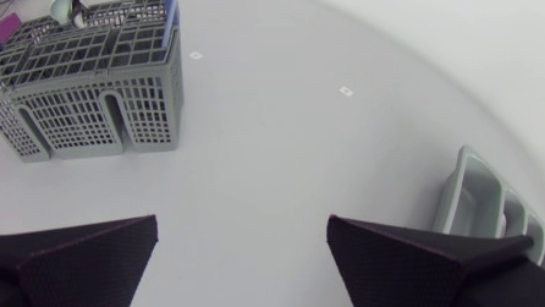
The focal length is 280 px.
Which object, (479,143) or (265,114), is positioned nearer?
(265,114)

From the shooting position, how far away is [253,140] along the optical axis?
1.054ft

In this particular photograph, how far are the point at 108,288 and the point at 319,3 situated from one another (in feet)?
2.237

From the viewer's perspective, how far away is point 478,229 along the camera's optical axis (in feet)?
0.918

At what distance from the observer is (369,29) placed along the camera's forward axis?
55.7 cm

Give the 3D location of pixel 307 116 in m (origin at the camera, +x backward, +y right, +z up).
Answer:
(-0.358, 0.046, 0.047)

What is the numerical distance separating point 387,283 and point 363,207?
0.233 meters

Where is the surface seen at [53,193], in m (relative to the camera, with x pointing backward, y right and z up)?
(-0.231, -0.237, -0.045)

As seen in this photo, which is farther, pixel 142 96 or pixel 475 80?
pixel 475 80

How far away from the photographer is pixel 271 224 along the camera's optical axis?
0.266 m

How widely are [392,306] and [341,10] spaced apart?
2.175ft

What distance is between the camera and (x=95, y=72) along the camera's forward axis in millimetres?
189

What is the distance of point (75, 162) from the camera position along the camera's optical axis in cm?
25.9

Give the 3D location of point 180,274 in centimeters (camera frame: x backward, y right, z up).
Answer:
(-22.1, -8.0, -10.8)

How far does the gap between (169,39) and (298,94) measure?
0.208 meters

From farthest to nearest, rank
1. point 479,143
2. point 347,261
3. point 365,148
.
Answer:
1. point 479,143
2. point 365,148
3. point 347,261

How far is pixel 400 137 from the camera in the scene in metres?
0.371

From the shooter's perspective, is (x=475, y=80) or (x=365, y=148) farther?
(x=475, y=80)

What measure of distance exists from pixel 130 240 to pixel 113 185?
0.206 m

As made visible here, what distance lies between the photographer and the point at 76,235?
0.059 meters

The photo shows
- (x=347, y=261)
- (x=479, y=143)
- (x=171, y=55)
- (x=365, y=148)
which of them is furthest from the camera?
(x=479, y=143)

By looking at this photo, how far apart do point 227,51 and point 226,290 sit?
34.1 cm

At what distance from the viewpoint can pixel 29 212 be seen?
0.696ft
